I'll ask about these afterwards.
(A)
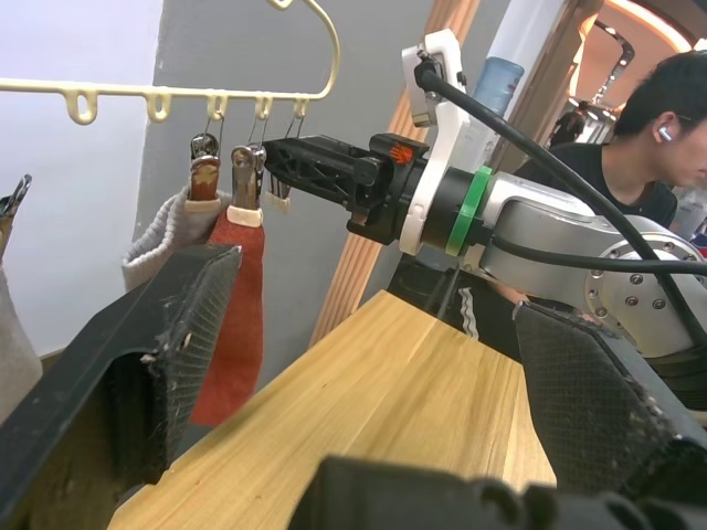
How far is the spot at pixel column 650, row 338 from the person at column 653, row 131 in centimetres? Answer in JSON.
{"value_cm": 79.8}
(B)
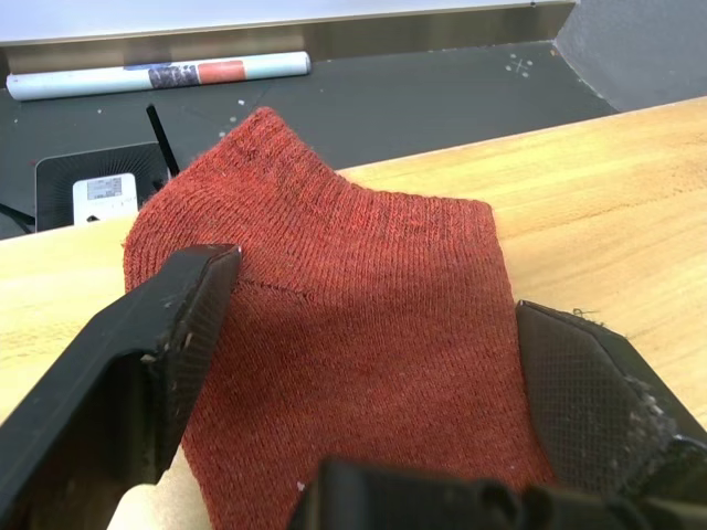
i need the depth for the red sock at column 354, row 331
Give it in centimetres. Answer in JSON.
{"value_cm": 10.6}
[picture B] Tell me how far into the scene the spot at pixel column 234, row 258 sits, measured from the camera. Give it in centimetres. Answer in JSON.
{"value_cm": 9.5}
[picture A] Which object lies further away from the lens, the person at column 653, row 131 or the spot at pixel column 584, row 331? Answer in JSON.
{"value": "person at column 653, row 131"}
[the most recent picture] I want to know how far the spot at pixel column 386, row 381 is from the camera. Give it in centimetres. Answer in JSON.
{"value_cm": 10.1}
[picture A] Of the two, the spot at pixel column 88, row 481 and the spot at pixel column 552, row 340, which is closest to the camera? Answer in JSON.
{"value": "spot at pixel column 88, row 481"}
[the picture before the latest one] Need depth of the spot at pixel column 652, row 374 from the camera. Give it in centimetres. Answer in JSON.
{"value_cm": 7.0}
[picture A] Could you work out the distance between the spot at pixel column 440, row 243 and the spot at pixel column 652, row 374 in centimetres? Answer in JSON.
{"value_cm": 16.5}
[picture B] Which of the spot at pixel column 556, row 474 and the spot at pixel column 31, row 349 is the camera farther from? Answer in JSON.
{"value": "spot at pixel column 31, row 349"}
